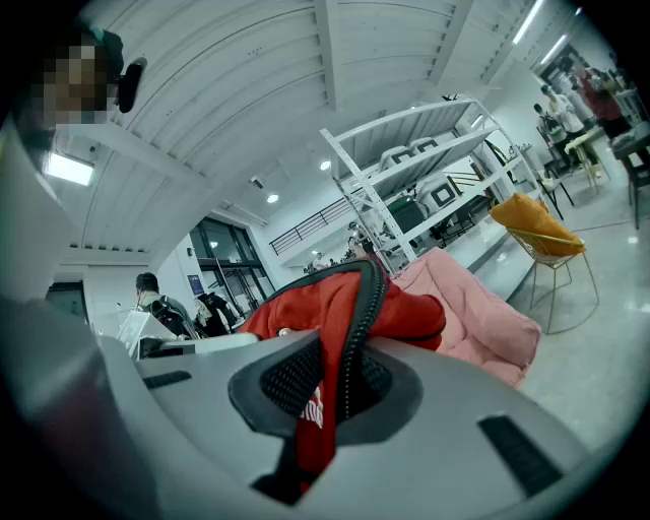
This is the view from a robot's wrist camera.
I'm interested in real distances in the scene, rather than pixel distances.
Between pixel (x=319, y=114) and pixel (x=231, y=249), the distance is 5.1 m.
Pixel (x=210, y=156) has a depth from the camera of 1.3 m.
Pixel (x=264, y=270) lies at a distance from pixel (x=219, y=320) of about 3.9 m.
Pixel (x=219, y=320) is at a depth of 2.4 m.
